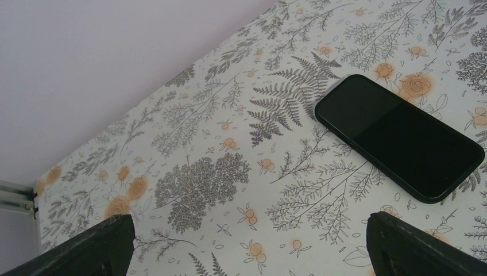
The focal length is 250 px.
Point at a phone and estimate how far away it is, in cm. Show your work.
Position in the image: (426, 156)
Opposite edges: (337, 84), (460, 182)
Span in the image = sqrt((460 - 337)^2 + (182 - 84)^2) = 157 px
Real span ≈ 15.3 cm
Depth = focal length * real span / span in the image = 250 * 15.3 / 157 = 24.4 cm
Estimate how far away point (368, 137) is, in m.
0.261
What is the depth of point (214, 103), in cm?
36.1
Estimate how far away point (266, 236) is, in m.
0.259
